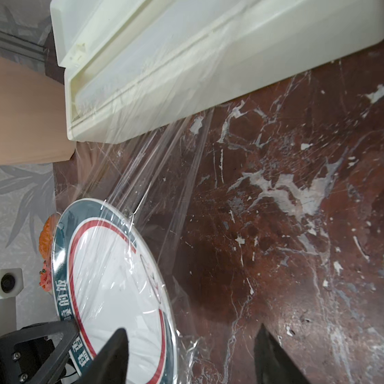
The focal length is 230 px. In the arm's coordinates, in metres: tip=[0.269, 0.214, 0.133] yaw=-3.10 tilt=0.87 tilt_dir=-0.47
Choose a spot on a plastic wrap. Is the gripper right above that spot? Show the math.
Plastic wrap: pixel (153, 170)
Going straight down, the gripper lands at: (306, 266)
Offset right in the picture ≈ -0.200 m
Offset up in the picture ≈ 0.078 m
Picture right, in the arm's axes = (cos(yaw), sin(yaw)) = (cos(-3.10), sin(-3.10)) = (-0.999, -0.042)
Picture up, in the arm's axes = (-sin(yaw), cos(yaw)) = (0.042, -0.999)
Move = offset right × picture right + offset up × picture up = -0.200 × (-0.999, -0.042) + 0.078 × (0.042, -0.999) = (0.203, -0.070) m
Target = tip + move = (0.269, 0.214) + (0.203, -0.070) = (0.472, 0.144) m
Distance to move = √(0.203² + (-0.070)²) = 0.215 m
Lined up (within 0.02 m)? 0.215 ≥ 0.02, so no
